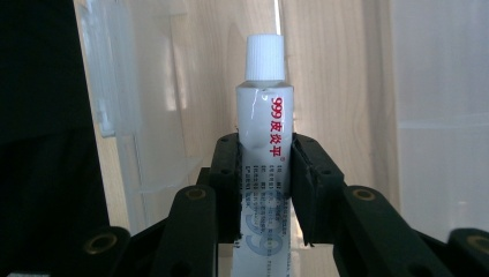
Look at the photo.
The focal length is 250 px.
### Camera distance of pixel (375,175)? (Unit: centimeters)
22.0

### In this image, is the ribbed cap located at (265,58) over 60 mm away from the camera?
yes

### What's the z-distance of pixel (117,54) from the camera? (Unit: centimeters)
11.5

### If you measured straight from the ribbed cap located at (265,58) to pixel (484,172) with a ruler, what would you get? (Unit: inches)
9.8

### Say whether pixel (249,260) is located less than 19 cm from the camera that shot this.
yes

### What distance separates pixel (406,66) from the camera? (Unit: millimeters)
212

